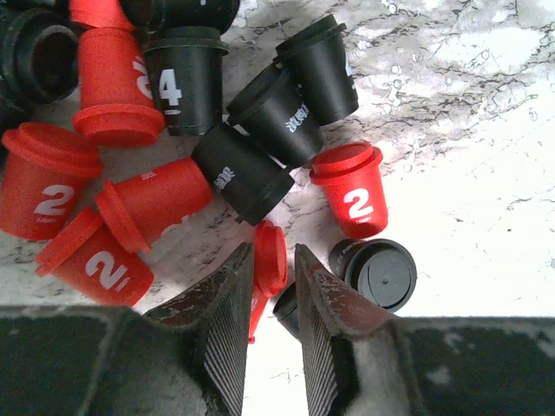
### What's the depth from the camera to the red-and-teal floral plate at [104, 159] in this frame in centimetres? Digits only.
Not found

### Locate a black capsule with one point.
[379, 274]

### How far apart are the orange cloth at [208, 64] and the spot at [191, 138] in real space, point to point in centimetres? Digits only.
Not in view

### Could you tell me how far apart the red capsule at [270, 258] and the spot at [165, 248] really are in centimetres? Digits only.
6.1

